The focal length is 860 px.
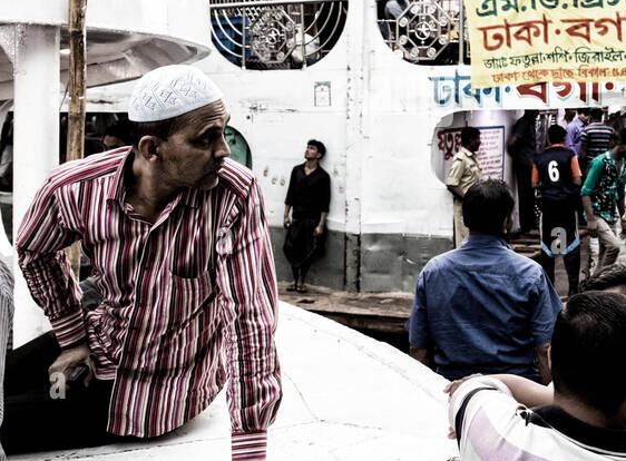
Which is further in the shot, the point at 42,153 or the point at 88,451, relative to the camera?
the point at 42,153

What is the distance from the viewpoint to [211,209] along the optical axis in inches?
113

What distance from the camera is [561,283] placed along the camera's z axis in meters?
11.6

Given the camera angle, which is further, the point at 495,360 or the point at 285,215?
the point at 285,215

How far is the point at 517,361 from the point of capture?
12.9 ft

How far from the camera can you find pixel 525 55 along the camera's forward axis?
32.8 ft

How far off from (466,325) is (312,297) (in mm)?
7712

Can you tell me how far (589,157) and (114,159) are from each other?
8.82m

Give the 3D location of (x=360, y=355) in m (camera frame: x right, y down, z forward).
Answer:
(0.28, 0.71, 4.98)

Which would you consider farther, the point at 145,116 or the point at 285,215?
the point at 285,215

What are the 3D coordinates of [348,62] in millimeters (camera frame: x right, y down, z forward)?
(499, -2364, 11953)

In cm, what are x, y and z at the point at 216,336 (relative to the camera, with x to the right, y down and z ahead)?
(-35, 38, 327)

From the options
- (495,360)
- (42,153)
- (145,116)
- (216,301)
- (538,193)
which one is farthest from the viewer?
(538,193)

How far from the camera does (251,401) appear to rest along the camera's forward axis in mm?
2630

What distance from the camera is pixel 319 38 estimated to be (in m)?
12.4

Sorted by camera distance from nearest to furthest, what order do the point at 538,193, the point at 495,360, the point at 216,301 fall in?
1. the point at 216,301
2. the point at 495,360
3. the point at 538,193

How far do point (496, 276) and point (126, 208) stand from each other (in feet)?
5.80

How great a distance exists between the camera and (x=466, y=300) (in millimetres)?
3935

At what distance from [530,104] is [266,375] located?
8052mm

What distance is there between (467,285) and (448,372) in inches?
18.1

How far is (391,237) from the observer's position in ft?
38.9

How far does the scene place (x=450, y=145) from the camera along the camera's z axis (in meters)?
11.7

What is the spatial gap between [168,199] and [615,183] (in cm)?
789
